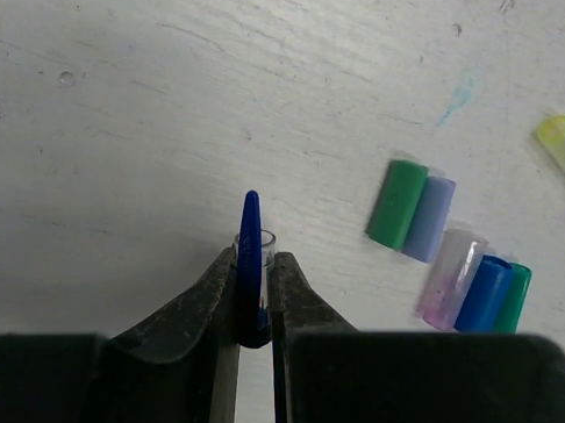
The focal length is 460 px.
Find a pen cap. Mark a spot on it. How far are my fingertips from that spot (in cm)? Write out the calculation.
Where the fingertips would meet: pixel (259, 261), depth ≈ 14.9 cm
Pen cap: pixel (250, 231), depth ≈ 14.1 cm
Forward = object depth - fingertip depth = 14.1 - 14.9 = -0.8 cm
Right of the fingertips ≈ -0.3 cm
Down from the fingertips ≈ -1.0 cm
Total distance = sqrt(forward^2 + right^2 + down^2) = sqrt((-0.8)^2 + (-0.3)^2 + (-1.0)^2) = 1.3 cm
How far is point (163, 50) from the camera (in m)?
0.134
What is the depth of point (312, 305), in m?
0.096
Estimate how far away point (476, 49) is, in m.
0.157
